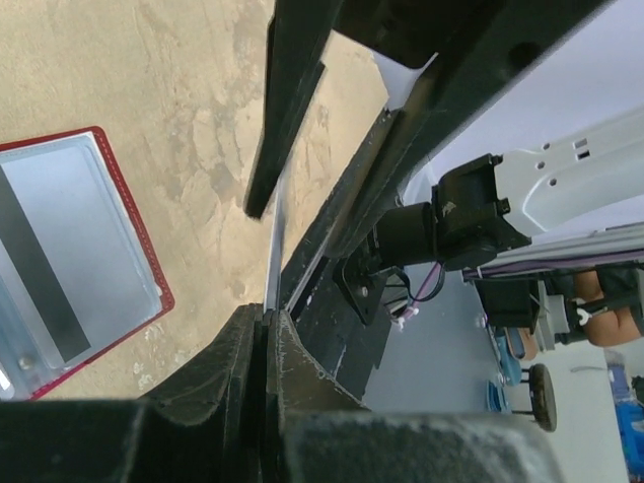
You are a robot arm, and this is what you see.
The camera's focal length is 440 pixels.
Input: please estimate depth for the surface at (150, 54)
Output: 261 mm
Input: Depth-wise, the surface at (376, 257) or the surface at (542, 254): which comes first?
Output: the surface at (376, 257)
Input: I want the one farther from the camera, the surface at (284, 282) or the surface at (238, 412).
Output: the surface at (284, 282)
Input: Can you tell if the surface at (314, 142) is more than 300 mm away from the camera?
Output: yes
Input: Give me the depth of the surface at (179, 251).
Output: 255 mm
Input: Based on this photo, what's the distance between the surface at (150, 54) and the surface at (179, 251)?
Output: 123 mm
